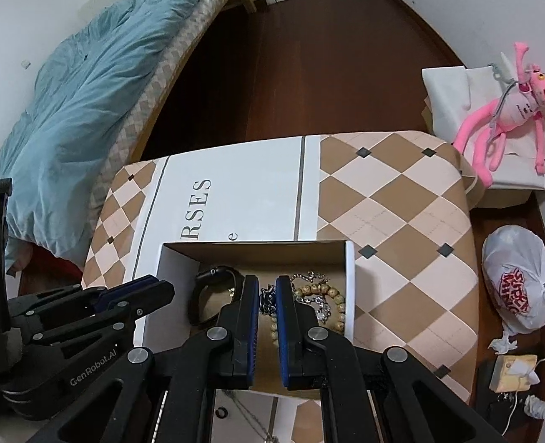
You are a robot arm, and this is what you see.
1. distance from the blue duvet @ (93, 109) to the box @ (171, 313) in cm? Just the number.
48.6
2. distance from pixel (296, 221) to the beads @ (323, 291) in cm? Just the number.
8.5
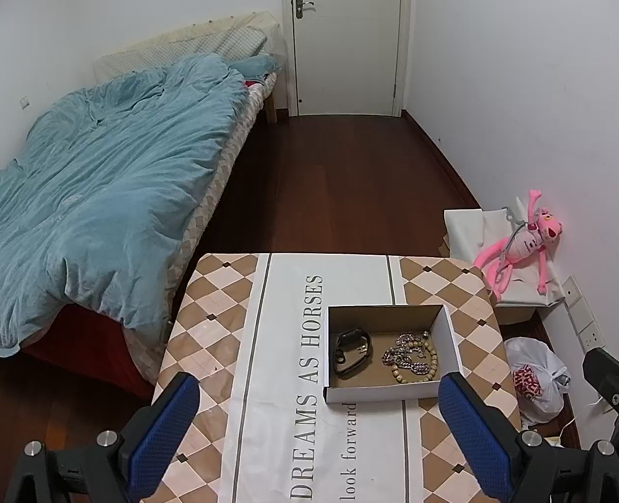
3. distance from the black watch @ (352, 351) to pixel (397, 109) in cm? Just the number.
244.2
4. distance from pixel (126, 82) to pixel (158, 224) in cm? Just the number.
161.2
